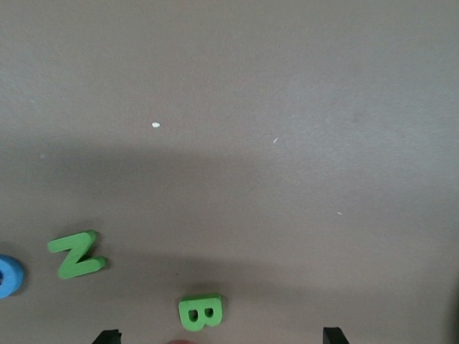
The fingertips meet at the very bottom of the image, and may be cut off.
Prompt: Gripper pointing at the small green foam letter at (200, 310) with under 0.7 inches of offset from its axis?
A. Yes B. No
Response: B.

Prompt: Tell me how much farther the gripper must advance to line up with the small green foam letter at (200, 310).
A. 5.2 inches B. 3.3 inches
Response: B.

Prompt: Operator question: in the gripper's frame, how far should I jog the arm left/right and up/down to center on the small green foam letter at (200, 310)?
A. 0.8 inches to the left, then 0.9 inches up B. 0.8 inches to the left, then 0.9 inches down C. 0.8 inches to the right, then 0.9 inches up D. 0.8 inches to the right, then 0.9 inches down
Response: B.

